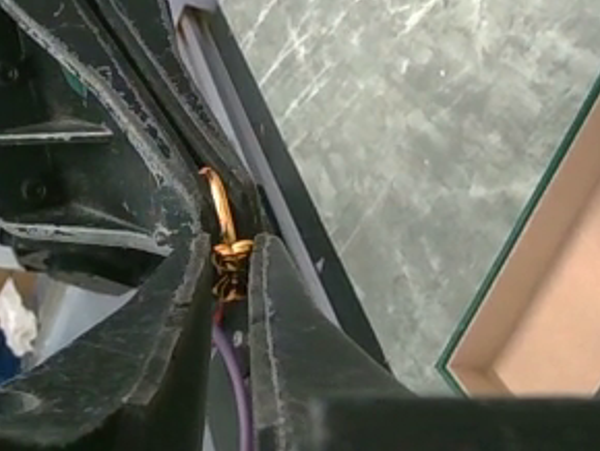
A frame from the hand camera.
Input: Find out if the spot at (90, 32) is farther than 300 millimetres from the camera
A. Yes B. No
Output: B. No
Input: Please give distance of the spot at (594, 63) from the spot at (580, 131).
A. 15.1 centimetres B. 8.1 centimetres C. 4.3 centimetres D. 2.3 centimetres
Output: C. 4.3 centimetres
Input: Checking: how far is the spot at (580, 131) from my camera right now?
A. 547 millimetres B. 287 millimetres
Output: B. 287 millimetres
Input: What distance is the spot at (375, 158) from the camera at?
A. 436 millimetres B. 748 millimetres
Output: A. 436 millimetres
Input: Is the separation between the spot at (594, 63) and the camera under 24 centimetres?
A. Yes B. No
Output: B. No
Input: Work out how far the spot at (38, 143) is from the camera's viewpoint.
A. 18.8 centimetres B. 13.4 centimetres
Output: A. 18.8 centimetres
